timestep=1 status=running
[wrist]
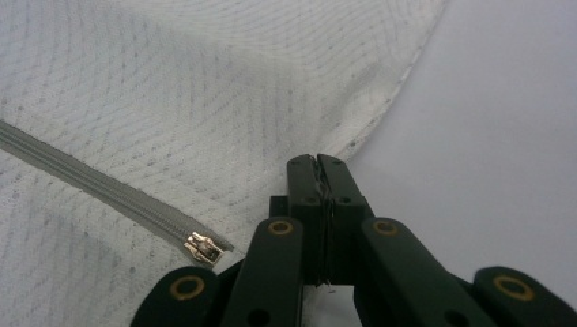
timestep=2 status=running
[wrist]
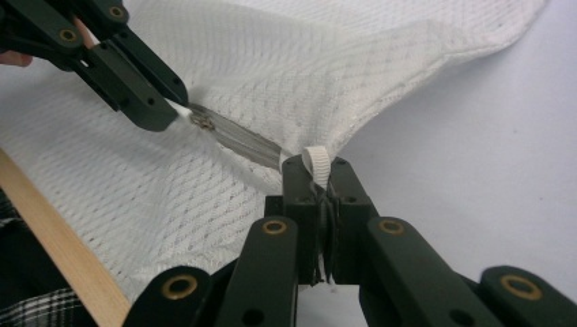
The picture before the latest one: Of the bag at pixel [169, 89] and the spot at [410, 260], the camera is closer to the spot at [410, 260].
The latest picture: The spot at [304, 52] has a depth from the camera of 19 cm.
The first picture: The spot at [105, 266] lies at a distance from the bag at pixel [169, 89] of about 7 cm.
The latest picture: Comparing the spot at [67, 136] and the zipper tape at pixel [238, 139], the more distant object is the spot at [67, 136].
